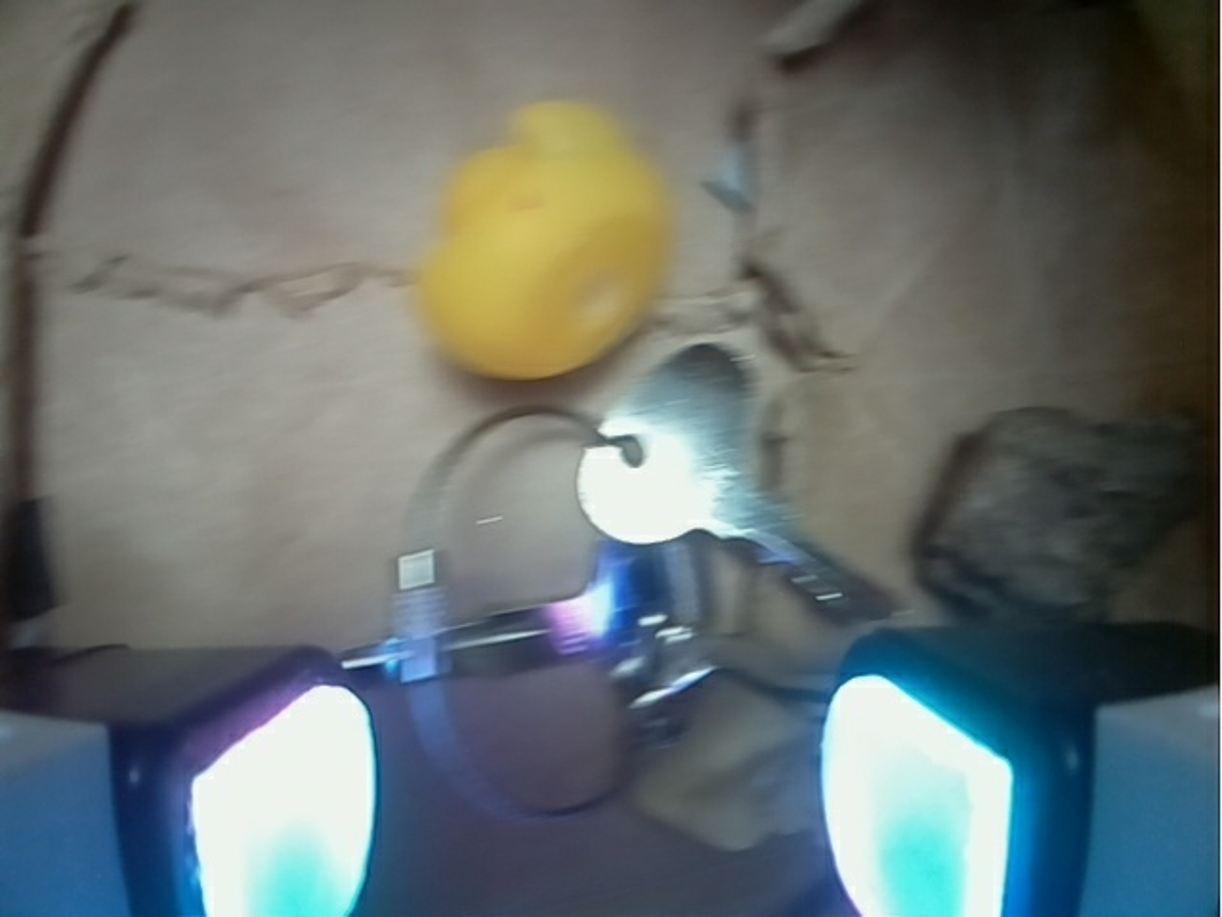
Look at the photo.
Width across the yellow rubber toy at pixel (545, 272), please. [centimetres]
About 3.2 centimetres
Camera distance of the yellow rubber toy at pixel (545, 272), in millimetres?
About 69 millimetres
